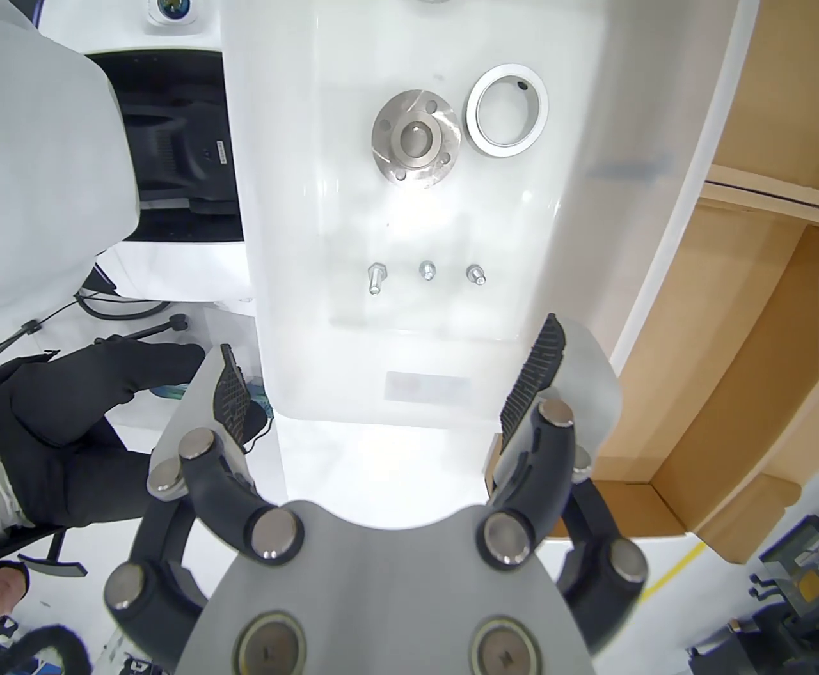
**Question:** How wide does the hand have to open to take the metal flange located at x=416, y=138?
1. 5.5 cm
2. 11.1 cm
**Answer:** 1

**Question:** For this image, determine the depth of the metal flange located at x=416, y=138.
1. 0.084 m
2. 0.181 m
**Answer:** 2

